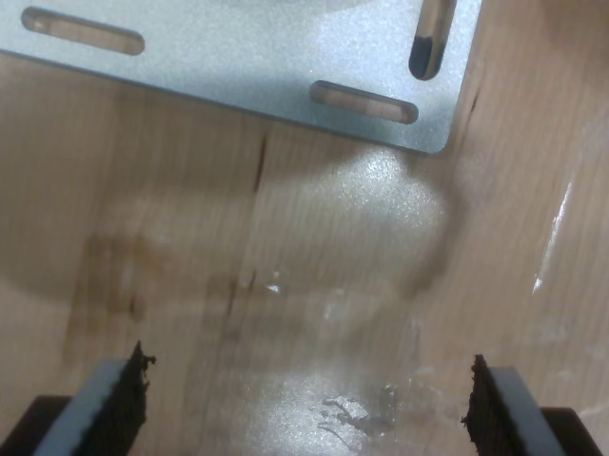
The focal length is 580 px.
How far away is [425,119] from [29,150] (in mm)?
118

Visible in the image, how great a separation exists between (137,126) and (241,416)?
0.097 m

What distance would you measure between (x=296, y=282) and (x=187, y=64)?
0.074 meters

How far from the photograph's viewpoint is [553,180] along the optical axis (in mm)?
188

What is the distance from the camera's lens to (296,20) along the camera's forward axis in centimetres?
17.2

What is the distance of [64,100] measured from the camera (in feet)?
0.558

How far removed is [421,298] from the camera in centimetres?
18.9

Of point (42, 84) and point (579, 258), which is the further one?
point (579, 258)

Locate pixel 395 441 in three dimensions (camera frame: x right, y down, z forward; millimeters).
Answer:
(28, 72, 194)

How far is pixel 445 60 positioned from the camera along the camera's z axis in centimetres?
17.7

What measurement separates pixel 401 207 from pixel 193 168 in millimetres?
66

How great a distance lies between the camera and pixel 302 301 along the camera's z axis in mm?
185

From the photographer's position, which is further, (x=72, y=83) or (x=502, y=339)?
(x=502, y=339)

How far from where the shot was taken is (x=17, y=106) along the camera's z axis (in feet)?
0.555

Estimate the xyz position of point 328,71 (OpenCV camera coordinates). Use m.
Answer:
(0.005, -0.046, 0.175)

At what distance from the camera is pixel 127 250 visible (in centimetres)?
17.7

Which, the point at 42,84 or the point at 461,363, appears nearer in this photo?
the point at 42,84

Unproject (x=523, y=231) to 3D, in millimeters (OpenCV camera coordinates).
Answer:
(69, 2, 189)

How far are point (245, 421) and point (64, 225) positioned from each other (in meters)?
0.083

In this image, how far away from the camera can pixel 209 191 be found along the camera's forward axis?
6.99 inches

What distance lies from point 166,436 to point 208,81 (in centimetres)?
11.2
